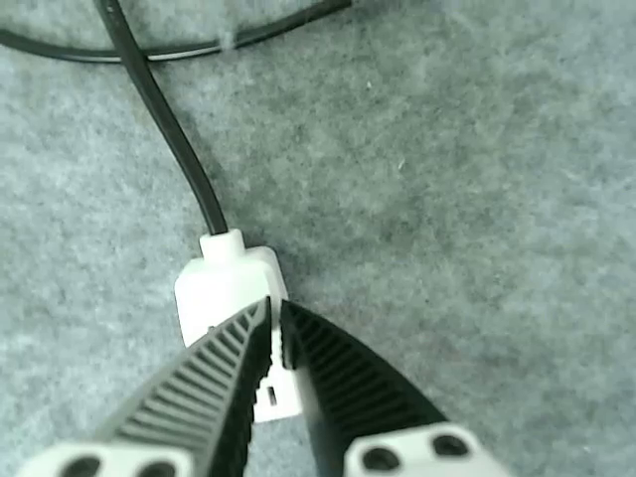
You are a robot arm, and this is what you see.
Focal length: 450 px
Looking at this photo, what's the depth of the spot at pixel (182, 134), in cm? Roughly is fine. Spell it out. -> Thirteen centimetres.
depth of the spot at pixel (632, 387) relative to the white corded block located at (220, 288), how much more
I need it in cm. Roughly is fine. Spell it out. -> Four centimetres.
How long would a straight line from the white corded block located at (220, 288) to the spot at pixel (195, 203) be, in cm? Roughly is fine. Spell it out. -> Three centimetres.
